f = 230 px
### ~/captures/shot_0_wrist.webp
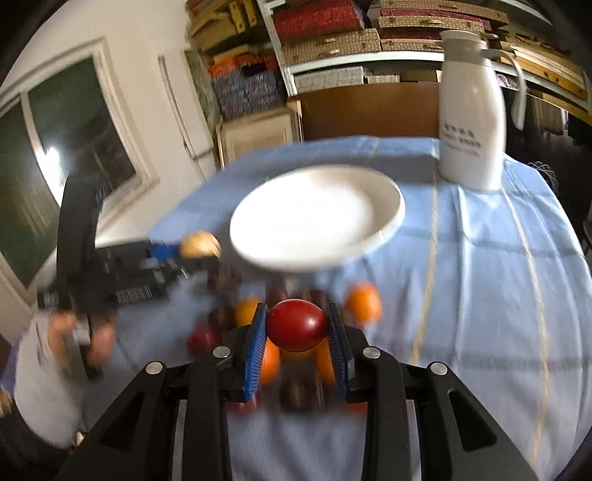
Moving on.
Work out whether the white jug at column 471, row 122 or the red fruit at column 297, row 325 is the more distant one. white jug
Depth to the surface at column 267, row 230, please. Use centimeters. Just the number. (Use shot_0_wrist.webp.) 35.9
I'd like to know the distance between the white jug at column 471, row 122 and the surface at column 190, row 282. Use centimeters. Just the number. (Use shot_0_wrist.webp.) 53.3
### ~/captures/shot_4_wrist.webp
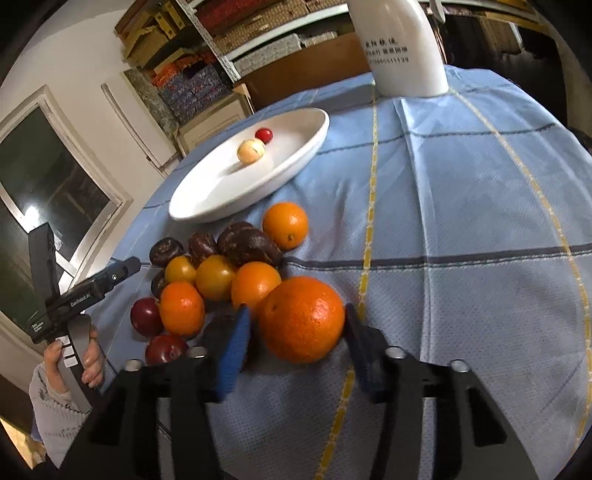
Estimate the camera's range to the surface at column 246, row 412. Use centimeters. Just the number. 11.2
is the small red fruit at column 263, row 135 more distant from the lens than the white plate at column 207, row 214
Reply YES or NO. YES
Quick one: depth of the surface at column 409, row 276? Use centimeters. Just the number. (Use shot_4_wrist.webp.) 12.6
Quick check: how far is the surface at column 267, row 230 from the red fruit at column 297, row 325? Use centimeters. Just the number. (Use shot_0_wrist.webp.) 26.1
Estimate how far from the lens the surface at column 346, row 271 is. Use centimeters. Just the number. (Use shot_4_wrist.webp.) 14.8
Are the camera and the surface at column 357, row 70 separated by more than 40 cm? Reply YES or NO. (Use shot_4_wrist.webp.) YES
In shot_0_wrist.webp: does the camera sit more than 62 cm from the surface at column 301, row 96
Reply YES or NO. YES
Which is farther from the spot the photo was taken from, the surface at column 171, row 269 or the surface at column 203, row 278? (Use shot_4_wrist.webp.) surface at column 171, row 269
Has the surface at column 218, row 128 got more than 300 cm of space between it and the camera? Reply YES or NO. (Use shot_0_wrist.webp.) NO
